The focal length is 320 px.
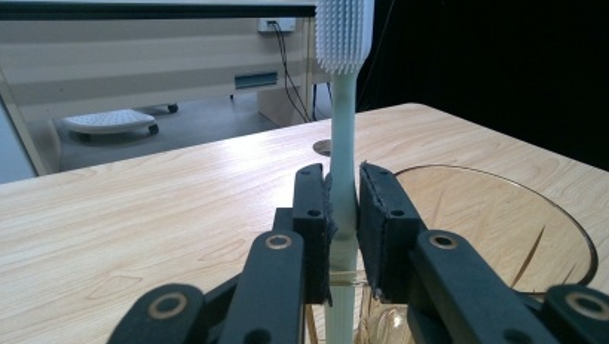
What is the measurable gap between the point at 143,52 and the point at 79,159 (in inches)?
26.64

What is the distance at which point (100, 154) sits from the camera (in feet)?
5.143

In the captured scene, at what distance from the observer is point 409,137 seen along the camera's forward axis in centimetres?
43.7

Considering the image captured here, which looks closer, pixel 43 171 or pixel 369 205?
pixel 369 205

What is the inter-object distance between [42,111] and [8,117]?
0.093m

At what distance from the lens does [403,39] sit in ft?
4.660

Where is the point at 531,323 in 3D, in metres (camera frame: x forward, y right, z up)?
(0.049, 0.035, -0.024)

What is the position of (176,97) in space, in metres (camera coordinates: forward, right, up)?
(1.340, -0.532, 0.311)

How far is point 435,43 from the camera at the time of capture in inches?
52.98

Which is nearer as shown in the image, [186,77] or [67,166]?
[186,77]

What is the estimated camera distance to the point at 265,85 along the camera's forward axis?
1512 millimetres

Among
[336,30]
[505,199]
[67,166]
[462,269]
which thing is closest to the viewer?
[462,269]

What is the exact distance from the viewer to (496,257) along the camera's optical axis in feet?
0.507

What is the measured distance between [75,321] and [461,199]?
227 millimetres

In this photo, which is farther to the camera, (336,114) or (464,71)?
(464,71)

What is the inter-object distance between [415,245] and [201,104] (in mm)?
2317

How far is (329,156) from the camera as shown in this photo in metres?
0.382

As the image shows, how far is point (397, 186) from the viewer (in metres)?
0.091

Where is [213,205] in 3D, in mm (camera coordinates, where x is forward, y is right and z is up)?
(291, -82, -30)

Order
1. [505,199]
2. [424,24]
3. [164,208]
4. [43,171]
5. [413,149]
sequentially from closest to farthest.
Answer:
[505,199] < [164,208] < [413,149] < [43,171] < [424,24]

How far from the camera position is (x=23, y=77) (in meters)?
1.072

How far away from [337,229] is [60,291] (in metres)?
0.208

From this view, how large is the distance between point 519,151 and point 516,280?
326 millimetres
